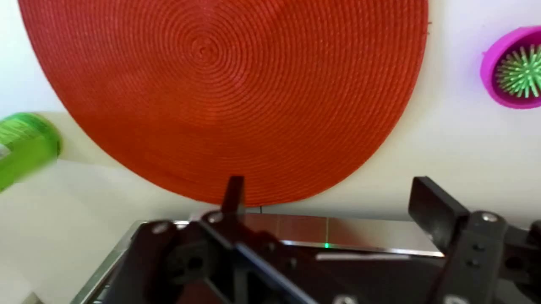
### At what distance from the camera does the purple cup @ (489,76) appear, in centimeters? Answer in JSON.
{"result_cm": 23.0}

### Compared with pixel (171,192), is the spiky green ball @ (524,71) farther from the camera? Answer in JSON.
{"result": false}

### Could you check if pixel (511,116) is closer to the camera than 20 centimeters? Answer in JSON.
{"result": false}

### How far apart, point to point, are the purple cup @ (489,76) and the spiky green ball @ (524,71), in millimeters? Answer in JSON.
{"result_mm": 28}

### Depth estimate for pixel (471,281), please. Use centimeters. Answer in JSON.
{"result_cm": 7.6}

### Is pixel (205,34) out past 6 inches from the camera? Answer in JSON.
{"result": true}

